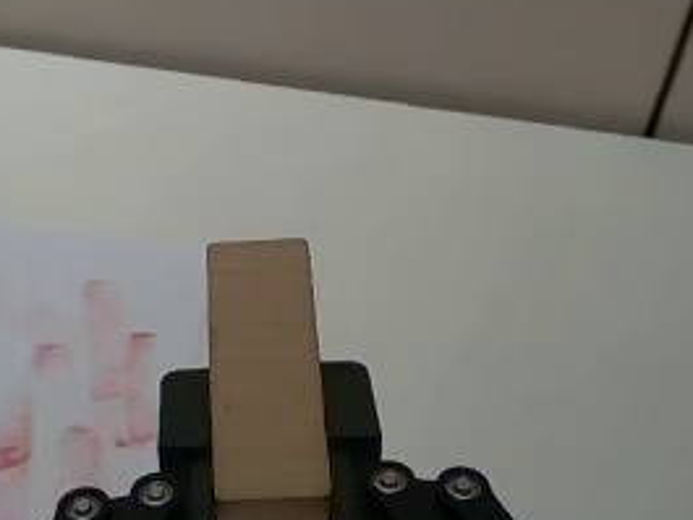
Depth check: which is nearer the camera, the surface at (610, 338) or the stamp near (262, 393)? the stamp near (262, 393)
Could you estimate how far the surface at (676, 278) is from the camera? 39.9 cm
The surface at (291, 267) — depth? 17.2 cm
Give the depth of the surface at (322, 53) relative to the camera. 43.6 cm
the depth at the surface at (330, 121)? 43.4 cm
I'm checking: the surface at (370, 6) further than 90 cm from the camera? no
